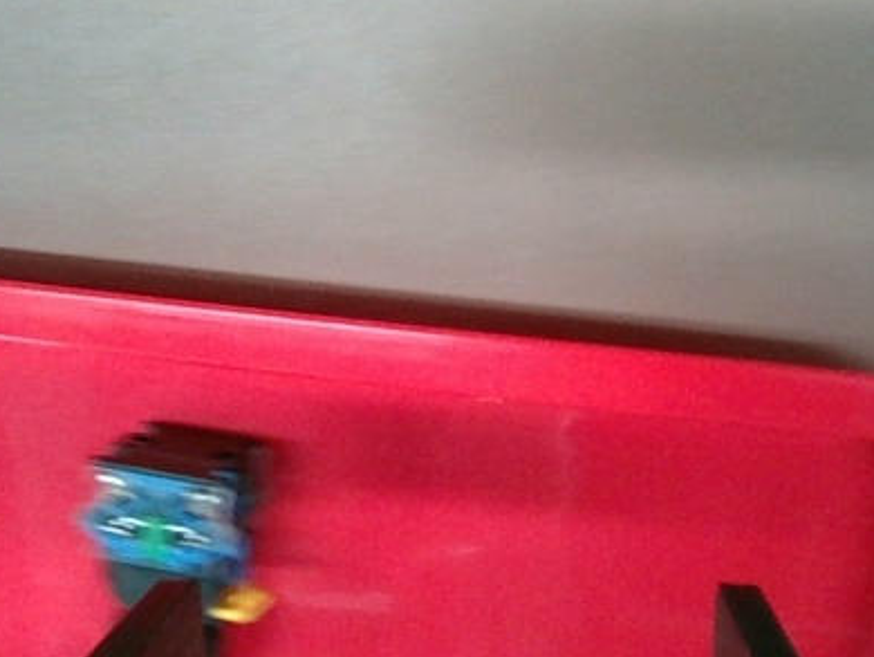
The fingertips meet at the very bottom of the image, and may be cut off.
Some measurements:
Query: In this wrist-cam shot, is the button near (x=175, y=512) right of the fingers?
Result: No.
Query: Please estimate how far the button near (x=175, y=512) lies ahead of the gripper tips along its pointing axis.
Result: 3.9 cm from the fingertips.
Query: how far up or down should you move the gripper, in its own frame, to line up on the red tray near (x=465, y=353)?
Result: Go 5.0 cm up.
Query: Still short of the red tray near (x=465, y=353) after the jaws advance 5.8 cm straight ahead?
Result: No.
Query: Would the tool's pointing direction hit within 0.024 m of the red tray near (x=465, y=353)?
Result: No.
